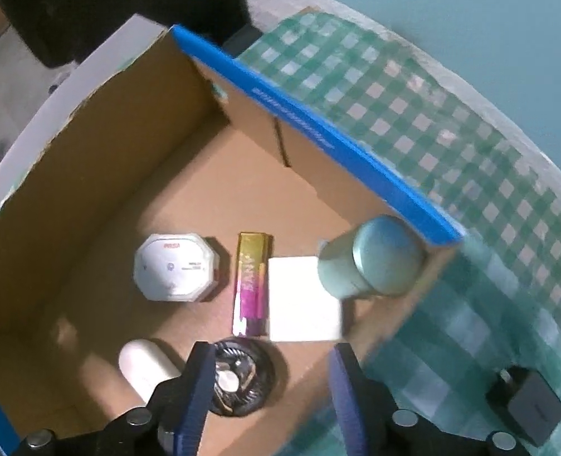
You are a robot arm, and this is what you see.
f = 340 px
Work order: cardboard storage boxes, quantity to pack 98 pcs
Does the spot at <35, 98> or the point at <528, 404> sit farther from the camera? spot at <35, 98>
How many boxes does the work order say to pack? The work order says to pack 98 pcs.
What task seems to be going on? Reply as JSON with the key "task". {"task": "picking or placing small items in a cardboard box"}
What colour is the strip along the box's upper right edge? Blue
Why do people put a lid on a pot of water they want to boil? A lid keeps the heat in, so the water boils sooner.
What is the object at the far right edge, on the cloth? A black block-shaped object
